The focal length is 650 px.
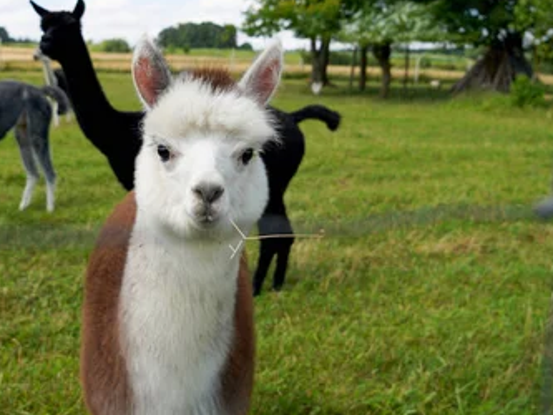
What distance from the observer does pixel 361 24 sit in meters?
16.2

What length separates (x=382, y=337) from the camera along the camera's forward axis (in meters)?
2.79

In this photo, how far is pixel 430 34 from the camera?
16.2 metres

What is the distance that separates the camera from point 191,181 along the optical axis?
1183 mm

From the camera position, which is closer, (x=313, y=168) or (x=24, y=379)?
(x=24, y=379)

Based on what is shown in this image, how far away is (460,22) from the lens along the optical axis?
55.2 ft

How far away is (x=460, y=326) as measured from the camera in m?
3.00

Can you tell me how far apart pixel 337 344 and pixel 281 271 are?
699 mm

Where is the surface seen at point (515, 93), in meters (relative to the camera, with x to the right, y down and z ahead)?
(4.60, -2.23, 13.38)

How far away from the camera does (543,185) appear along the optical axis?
6093mm

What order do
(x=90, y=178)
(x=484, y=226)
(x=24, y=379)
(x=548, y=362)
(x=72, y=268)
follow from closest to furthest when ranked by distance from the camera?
(x=548, y=362), (x=24, y=379), (x=72, y=268), (x=484, y=226), (x=90, y=178)

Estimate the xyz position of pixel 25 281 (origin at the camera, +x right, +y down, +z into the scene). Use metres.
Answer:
(-1.21, 0.36, 3.04)

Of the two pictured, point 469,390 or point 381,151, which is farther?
point 381,151

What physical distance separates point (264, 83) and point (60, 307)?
5.95 ft

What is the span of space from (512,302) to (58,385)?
2.21 metres

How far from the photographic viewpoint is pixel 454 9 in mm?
16800

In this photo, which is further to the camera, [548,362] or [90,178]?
[90,178]

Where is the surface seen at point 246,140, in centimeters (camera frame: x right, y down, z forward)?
(-6, -13, 129)

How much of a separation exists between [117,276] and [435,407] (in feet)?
4.44

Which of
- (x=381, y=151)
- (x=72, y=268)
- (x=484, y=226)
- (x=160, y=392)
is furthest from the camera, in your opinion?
(x=381, y=151)

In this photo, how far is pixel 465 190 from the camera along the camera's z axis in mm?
5597

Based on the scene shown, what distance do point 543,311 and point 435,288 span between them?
1.60 ft

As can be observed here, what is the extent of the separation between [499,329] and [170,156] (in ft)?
7.12
